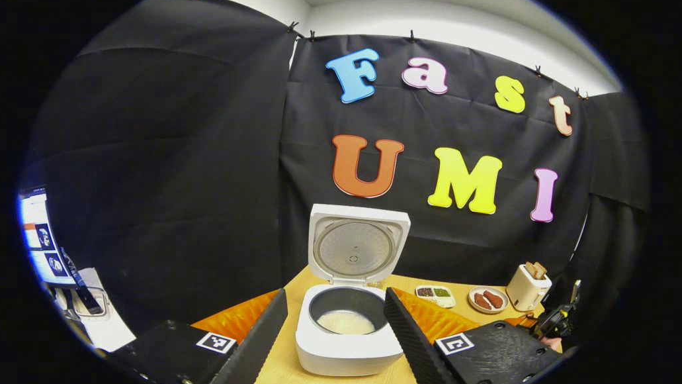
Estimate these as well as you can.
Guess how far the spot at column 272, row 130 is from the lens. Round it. 35 inches
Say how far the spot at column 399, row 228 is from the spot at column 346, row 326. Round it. 13 inches
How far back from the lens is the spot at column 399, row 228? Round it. 18 inches
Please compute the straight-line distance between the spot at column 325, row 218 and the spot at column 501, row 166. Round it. 33 inches
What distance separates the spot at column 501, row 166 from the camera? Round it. 30 inches
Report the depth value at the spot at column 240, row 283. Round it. 32 inches
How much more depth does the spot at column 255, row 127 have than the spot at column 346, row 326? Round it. 14 inches
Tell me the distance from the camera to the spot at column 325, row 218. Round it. 17 inches
